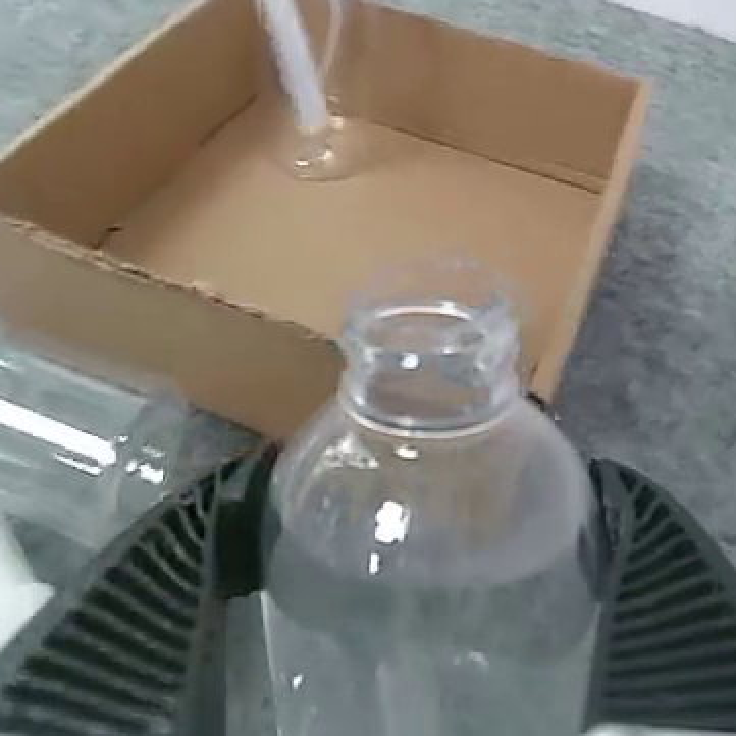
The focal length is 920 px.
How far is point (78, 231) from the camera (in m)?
0.282
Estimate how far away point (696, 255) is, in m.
0.322
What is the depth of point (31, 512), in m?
0.227
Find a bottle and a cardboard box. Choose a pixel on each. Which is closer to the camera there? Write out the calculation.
Bottle: at (429, 545), depth ≈ 10.6 cm
Cardboard box: at (139, 233), depth ≈ 30.2 cm
Comparison: 10.6 < 30.2
Closer: bottle
